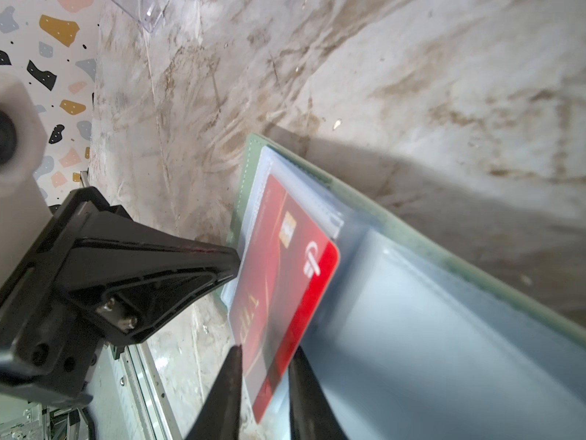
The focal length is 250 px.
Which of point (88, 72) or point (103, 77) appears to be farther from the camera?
point (88, 72)

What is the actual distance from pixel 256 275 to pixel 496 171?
8.9 centimetres

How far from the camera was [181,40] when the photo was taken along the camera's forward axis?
191 millimetres

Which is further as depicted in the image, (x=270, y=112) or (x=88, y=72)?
(x=88, y=72)

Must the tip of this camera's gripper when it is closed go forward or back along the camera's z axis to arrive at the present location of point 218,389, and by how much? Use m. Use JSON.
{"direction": "back", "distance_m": 0.025}

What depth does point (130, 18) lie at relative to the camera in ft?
0.891

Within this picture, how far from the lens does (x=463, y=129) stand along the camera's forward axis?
8.0 cm

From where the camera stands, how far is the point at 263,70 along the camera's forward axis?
133 mm

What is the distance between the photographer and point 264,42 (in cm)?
13.2

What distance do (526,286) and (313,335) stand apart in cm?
5.9

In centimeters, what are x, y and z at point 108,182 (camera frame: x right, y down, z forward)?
(-29.0, -5.5, 35.4)

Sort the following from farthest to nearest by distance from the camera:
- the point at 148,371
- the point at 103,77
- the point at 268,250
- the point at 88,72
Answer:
the point at 88,72
the point at 103,77
the point at 148,371
the point at 268,250

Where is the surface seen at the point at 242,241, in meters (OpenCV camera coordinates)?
(-0.028, 0.011, 0.133)

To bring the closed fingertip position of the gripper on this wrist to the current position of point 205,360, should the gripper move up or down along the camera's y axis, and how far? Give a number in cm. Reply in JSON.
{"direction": "down", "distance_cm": 4.8}

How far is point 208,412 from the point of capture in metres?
0.062

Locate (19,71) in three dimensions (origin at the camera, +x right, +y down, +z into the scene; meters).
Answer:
(-0.481, -0.245, 0.377)

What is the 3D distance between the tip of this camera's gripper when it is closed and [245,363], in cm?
2.5

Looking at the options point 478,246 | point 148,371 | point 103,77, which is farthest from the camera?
point 103,77

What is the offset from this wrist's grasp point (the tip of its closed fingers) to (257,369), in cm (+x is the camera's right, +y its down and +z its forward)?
(-0.3, 0.9, 0.9)

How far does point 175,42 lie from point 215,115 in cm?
9.3

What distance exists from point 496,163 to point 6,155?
16.1 centimetres

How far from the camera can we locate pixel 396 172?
0.092 metres

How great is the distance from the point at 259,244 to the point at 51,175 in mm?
633

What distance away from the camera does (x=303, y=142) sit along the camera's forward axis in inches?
4.62

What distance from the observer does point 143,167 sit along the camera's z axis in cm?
25.2

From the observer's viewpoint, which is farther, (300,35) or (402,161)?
(300,35)

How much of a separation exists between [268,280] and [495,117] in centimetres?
8.7
